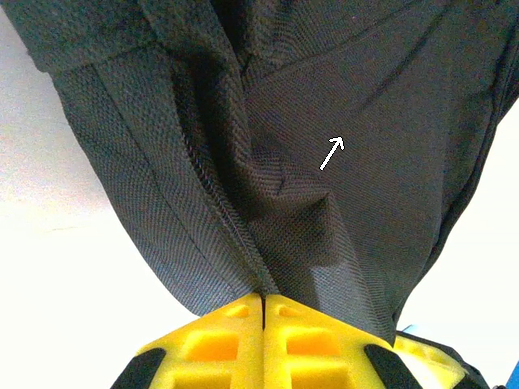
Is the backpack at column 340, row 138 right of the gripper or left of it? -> Right.
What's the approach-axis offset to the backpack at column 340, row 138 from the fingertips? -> 86 mm.
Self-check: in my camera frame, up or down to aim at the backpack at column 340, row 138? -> Up.
